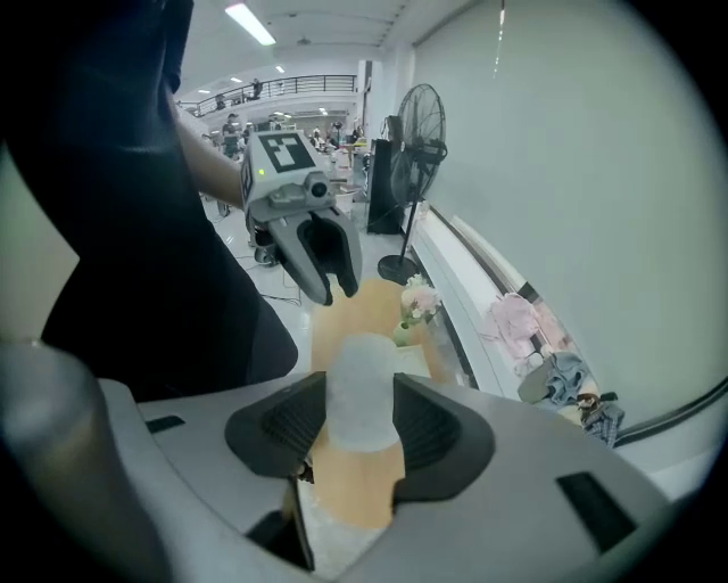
Q: Need depth of the cotton swab container at pixel (362, 387) from the camera. (Unit: meters) A rough figure will do.
A: 0.10m
Q: What's the spatial distance between the cotton swab container at pixel (362, 387) and the spot at (443, 279), in meters? A rough figure will do.
A: 1.34m
Q: What's the depth to the spot at (457, 188), in meters? A rough figure will do.
A: 1.20m
Q: What distance is the spot at (477, 333) from the camera at, in meters? A rough figure will do.
A: 0.91m
Q: What's the z-distance of the spot at (452, 286) from the camera, in meters? A rough figure will do.
A: 1.17m
